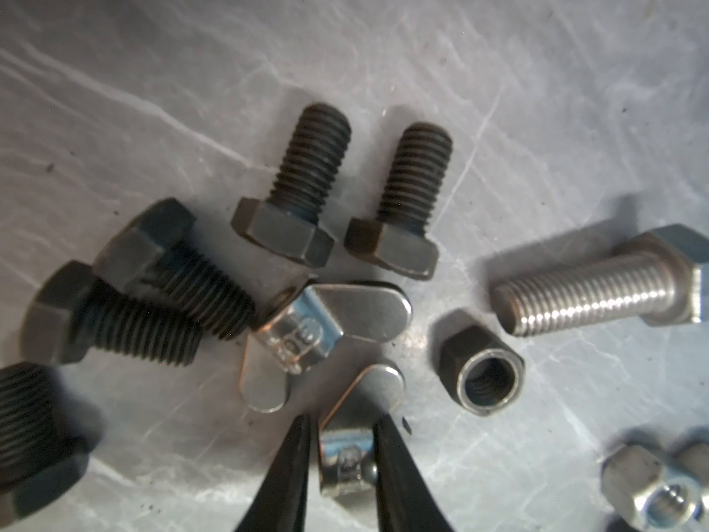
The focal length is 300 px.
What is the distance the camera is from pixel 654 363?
10.7 centimetres

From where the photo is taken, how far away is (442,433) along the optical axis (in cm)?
10.4

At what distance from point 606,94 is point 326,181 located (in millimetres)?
84

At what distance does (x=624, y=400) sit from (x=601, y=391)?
10 millimetres

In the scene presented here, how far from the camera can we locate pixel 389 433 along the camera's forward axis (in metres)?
0.082

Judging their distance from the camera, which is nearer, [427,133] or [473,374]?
[427,133]

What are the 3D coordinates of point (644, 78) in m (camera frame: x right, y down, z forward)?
(0.082, -0.049, 0.086)

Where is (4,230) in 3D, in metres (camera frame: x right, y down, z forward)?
(-0.093, -0.009, 0.075)

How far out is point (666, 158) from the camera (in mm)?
92

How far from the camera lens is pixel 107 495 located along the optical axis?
9.4 centimetres

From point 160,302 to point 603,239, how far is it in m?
0.132

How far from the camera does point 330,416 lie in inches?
3.35

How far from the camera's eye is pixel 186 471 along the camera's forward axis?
0.312 ft

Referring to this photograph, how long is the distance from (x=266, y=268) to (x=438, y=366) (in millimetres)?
62

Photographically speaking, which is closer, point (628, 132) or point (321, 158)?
point (321, 158)

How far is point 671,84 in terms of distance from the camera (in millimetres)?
88
